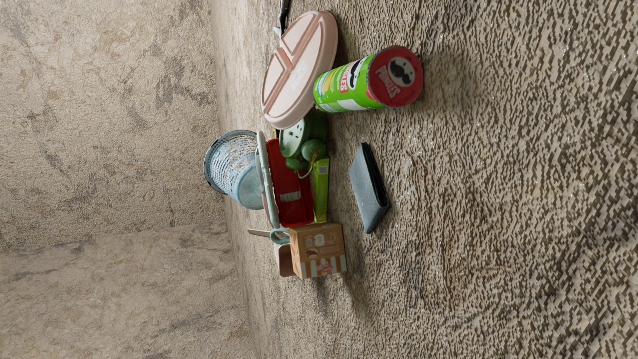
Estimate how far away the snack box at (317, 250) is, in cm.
91.5
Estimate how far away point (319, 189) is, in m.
0.966
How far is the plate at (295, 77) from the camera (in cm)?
83.6
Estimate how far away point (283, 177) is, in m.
0.901
